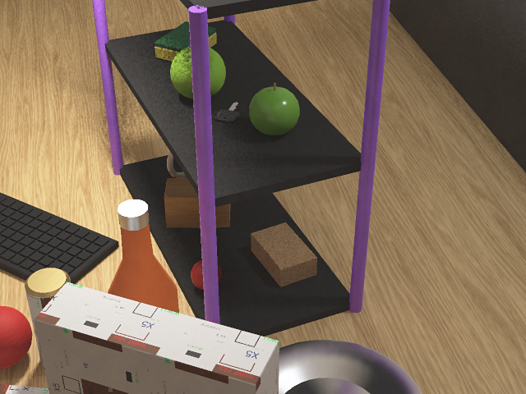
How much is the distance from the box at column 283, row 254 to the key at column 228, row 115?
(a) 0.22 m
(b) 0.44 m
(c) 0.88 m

a

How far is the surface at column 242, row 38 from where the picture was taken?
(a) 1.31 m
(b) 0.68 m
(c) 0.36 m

a

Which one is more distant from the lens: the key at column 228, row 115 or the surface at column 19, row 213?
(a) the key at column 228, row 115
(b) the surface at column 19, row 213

b

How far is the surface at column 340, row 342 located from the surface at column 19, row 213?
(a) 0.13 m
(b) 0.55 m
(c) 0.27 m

b

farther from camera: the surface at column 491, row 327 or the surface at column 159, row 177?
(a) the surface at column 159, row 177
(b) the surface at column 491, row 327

a

